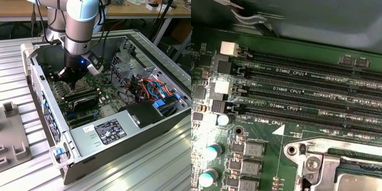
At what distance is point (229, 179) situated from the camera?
0.543 feet

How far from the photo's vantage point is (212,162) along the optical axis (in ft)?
0.55

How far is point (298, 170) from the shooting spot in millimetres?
161

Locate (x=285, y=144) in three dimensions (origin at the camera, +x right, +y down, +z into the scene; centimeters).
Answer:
(-0.1, 2.9, 16.6)

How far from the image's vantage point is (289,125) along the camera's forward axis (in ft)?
0.55

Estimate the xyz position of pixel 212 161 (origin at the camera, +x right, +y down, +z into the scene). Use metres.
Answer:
(-0.043, 0.039, 0.167)

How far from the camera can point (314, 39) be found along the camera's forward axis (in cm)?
16.7

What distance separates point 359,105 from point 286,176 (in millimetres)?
60

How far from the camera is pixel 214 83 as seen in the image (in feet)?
0.55

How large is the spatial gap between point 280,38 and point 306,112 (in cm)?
4.6

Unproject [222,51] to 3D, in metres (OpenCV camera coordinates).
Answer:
(-0.033, -0.023, 0.151)

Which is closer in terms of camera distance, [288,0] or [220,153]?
[288,0]

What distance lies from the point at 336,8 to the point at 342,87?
55 mm

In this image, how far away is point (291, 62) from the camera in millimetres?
166

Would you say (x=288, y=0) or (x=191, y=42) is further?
(x=191, y=42)

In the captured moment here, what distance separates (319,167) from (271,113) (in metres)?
0.04

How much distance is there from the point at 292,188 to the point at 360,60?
0.09 metres

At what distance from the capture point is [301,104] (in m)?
0.17

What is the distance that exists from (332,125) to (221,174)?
0.07m

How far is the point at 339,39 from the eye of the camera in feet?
0.53
